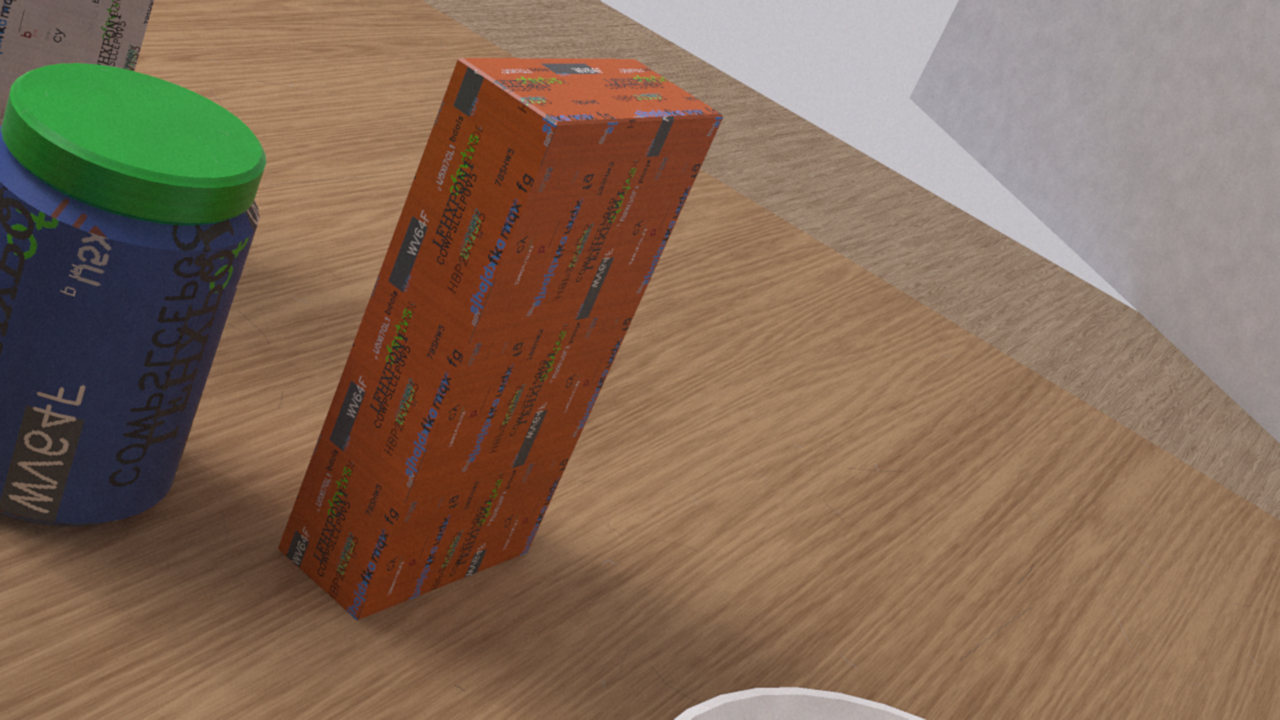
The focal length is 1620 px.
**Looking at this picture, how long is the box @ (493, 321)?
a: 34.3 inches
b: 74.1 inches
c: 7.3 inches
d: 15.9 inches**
c

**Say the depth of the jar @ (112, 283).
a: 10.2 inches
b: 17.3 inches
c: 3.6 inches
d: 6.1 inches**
b

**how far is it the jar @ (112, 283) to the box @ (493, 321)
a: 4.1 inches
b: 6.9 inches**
a

